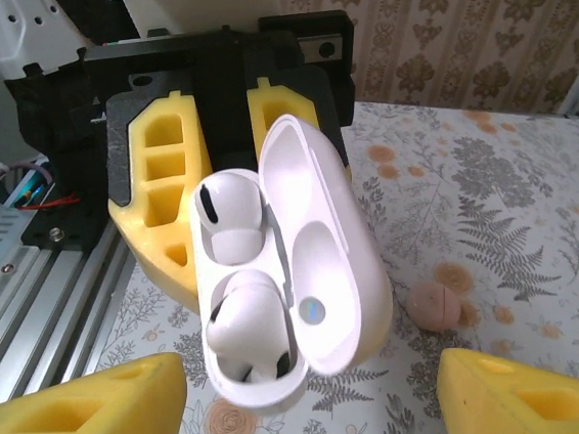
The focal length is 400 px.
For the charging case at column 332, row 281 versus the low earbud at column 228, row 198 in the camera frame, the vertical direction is down.
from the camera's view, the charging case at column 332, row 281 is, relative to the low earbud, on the right.
